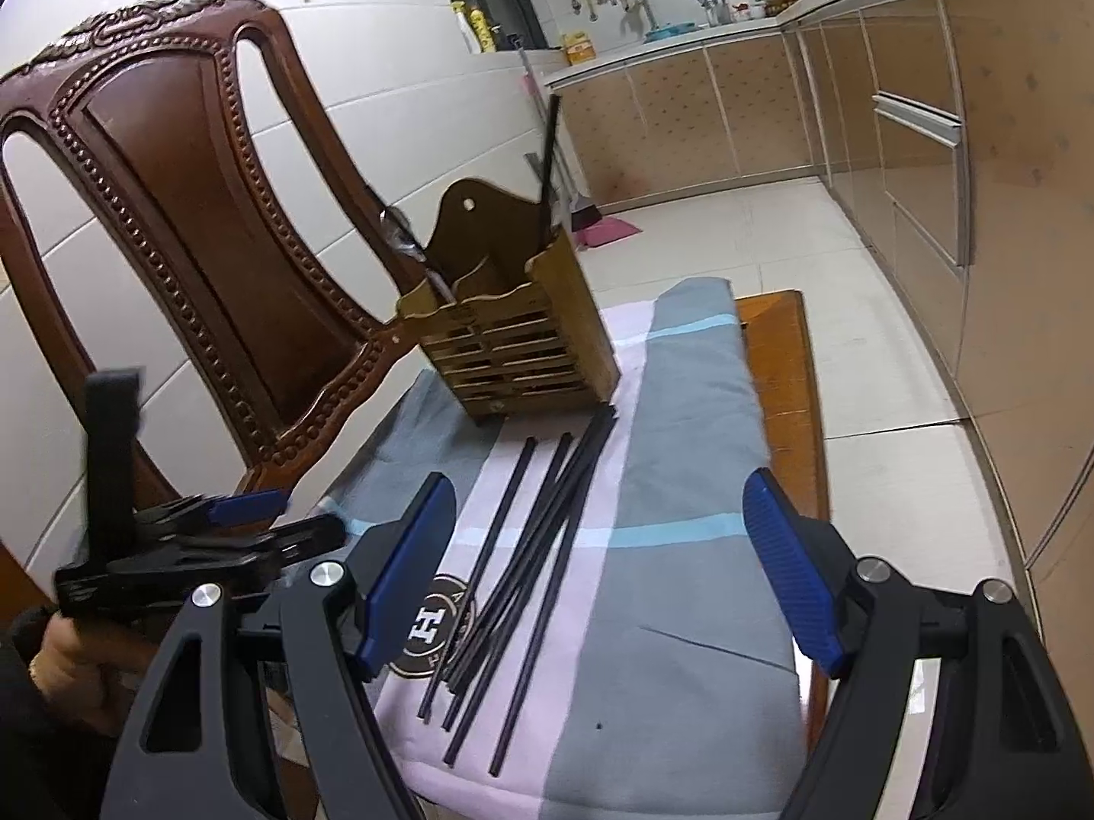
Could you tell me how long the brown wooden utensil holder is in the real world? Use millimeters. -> 201
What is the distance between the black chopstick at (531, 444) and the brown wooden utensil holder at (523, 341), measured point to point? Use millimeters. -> 86
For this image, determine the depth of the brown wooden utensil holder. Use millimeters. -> 344
